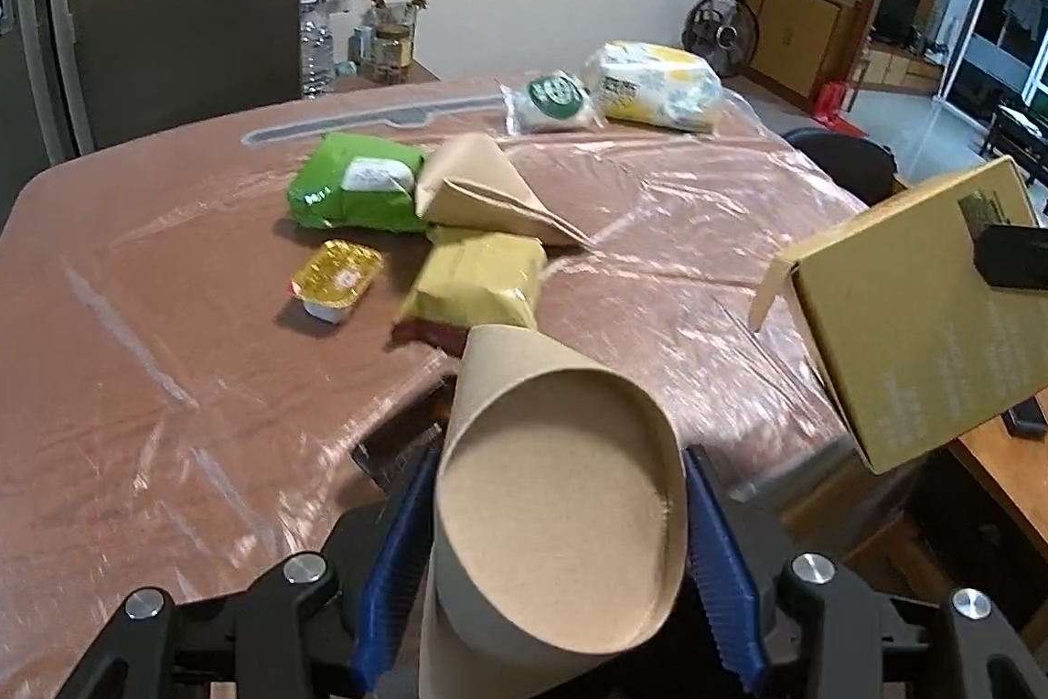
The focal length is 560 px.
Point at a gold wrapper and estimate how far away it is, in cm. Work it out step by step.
Position in the image: (478, 274)
Opposite edges: (419, 271), (539, 291)
Size in pixels = sqrt((539 - 419)**2 + (291 - 271)**2) = 122 px
Actual size ~ 5.8 cm
Depth = focal length * actual size / size in pixels = 560 * 5.8 / 122 = 26.6 cm
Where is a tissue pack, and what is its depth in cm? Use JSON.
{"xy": [657, 83], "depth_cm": 46.3}
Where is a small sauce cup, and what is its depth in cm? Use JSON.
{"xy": [337, 279], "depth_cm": 25.8}
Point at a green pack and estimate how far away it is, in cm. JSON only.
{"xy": [355, 180], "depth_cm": 28.1}
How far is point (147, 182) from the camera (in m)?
0.318
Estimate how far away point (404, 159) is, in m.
0.301
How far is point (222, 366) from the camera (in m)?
0.225
